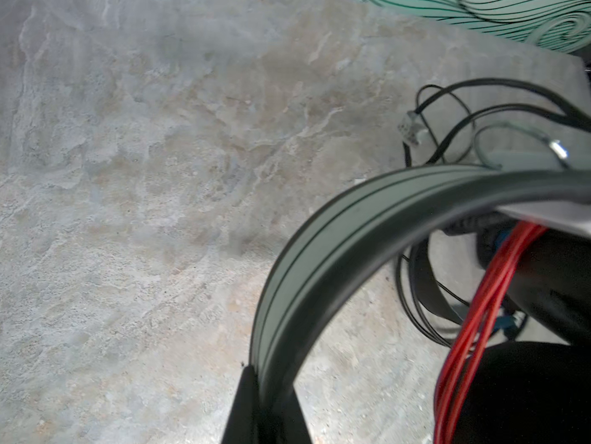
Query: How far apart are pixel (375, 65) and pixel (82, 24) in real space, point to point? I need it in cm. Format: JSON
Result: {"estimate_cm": 42.6}
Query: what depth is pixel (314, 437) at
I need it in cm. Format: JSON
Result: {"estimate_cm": 33.1}
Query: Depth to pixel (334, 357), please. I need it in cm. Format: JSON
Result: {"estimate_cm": 35.8}
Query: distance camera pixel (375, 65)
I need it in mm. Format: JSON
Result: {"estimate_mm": 478}
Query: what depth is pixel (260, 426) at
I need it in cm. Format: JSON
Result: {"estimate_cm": 7.2}
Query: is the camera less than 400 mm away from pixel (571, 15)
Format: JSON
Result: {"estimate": false}
